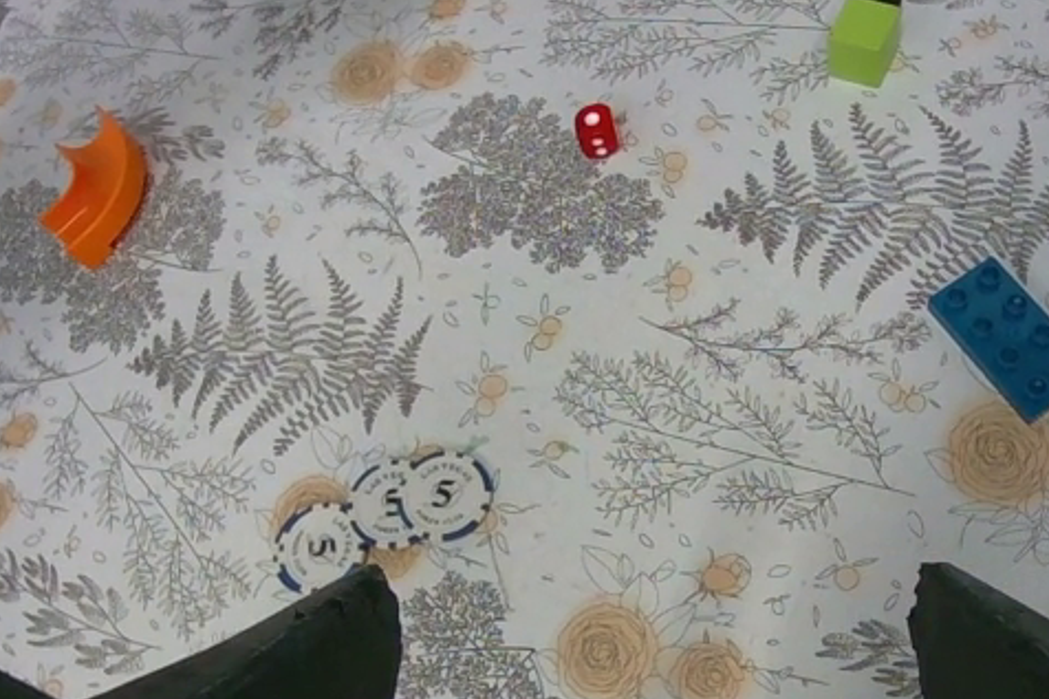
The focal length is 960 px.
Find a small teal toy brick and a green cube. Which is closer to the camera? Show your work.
Small teal toy brick: at (1030, 360), depth ~ 36.7 cm
Green cube: at (867, 29), depth ~ 40.9 cm
Compare the depths: 36.7 < 40.9
Answer: small teal toy brick
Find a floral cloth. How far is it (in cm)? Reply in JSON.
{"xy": [29, 435], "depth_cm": 46.4}
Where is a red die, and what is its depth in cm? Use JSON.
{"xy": [593, 126], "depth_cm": 43.2}
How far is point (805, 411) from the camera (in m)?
0.389
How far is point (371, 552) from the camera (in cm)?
40.7
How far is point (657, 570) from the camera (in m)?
0.381
